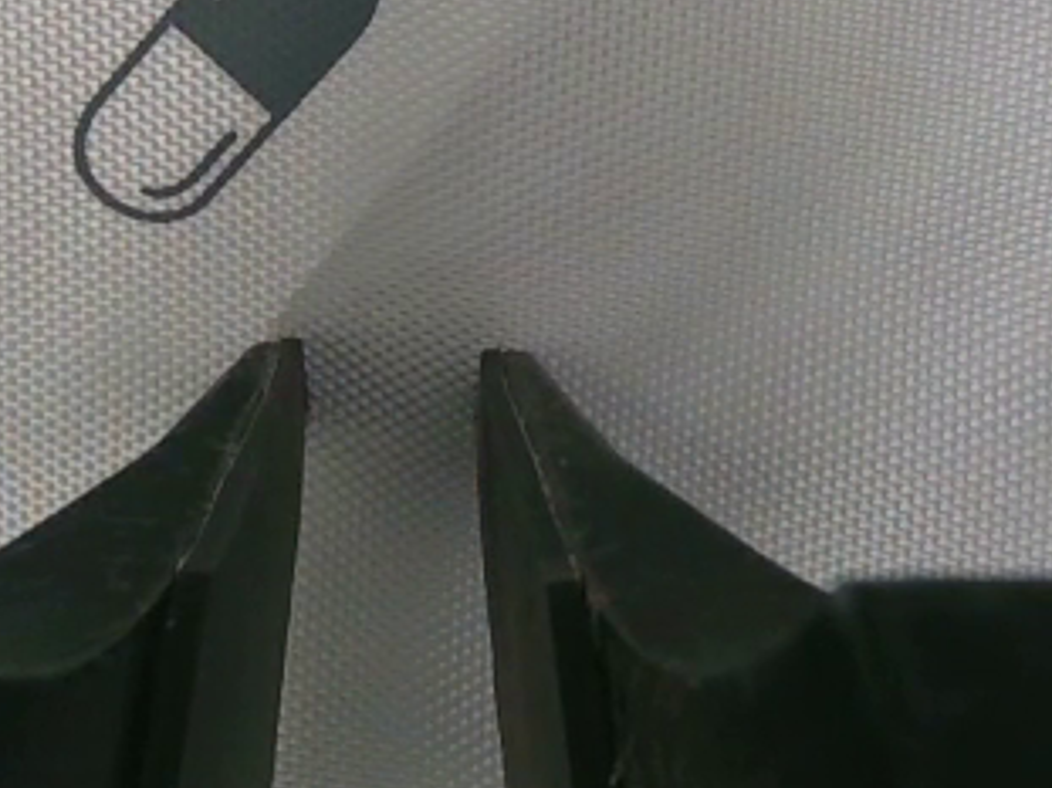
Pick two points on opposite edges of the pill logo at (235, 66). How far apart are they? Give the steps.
Actual size ≈ 1.6 cm
Endpoints: (170, 10), (290, 114)
Apparent size = sqrt((290 - 170)^2 + (114 - 10)^2) = 159 px
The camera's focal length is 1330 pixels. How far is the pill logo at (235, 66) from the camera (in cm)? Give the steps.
Distance = focal length * actual size / apparent size = 1330 * 1.6 / 159 = 13.4 cm
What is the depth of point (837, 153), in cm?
14.5
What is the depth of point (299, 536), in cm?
14.4
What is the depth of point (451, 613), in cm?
15.2
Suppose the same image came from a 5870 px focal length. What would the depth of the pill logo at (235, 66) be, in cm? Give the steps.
Distance = focal length * actual size / apparent size = 5870 * 1.6 / 159 = 59.1 cm
